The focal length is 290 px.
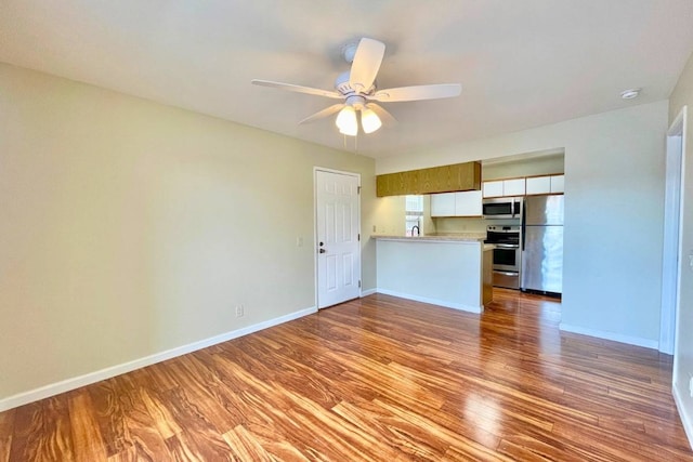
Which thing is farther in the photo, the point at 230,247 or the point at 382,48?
the point at 230,247

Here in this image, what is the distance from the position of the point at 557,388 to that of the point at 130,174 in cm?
388

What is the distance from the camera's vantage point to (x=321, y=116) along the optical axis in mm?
2266

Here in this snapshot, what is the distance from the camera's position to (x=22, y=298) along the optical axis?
6.91 feet

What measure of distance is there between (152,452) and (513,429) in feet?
7.07

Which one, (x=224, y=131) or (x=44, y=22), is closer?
(x=44, y=22)

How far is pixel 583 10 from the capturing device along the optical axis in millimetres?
1546

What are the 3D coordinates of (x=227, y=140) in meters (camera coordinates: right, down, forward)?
(-1.29, -0.99, 3.21)

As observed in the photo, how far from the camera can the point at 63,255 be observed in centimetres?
226

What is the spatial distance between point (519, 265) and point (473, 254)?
1722mm

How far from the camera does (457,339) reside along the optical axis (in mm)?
3195

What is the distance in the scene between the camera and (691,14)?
157cm

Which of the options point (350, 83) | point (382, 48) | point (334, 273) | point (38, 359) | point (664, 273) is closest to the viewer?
point (382, 48)

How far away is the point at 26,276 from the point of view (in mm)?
2119

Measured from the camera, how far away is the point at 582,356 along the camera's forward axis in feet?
9.07

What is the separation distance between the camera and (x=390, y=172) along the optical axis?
4973 millimetres

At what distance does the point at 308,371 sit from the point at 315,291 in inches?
66.1

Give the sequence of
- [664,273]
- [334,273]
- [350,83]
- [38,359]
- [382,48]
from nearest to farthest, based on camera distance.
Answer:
1. [382,48]
2. [350,83]
3. [38,359]
4. [664,273]
5. [334,273]

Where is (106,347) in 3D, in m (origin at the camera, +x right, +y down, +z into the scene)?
(-2.01, 0.98, 2.47)

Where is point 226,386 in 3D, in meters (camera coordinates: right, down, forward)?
(-0.95, 1.24, 2.34)

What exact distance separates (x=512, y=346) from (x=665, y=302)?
1.44 m

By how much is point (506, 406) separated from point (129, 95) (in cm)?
384

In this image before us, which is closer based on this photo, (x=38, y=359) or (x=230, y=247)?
(x=38, y=359)
